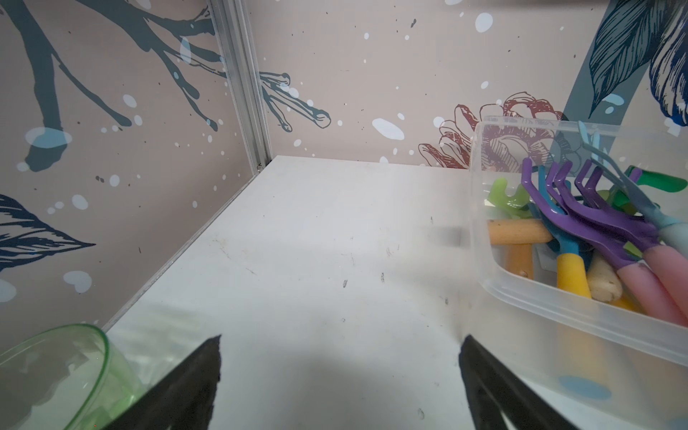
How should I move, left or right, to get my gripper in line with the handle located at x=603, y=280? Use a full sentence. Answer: To reach the handle located at x=603, y=280, the hand has to go right.
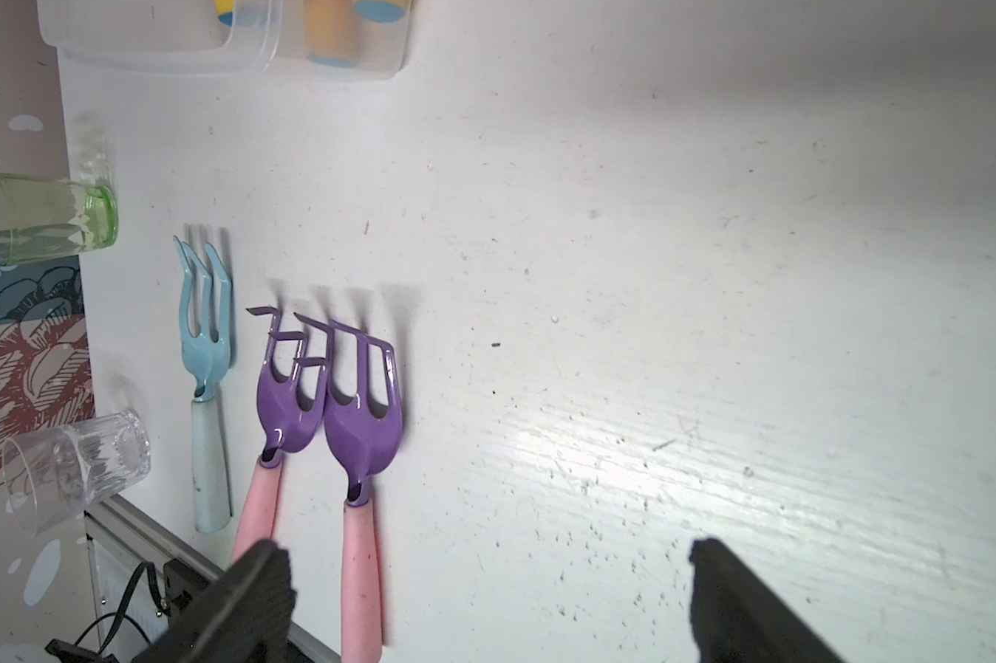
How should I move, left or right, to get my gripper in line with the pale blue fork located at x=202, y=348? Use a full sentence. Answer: To reach the pale blue fork located at x=202, y=348, the hand has to go left.
